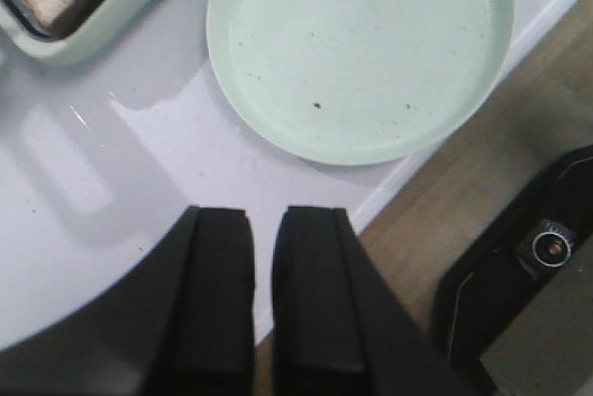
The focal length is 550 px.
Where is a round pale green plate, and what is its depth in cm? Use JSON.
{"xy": [359, 21], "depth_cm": 34.9}
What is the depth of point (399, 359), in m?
0.07
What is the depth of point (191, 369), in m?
0.07
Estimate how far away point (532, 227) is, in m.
0.88
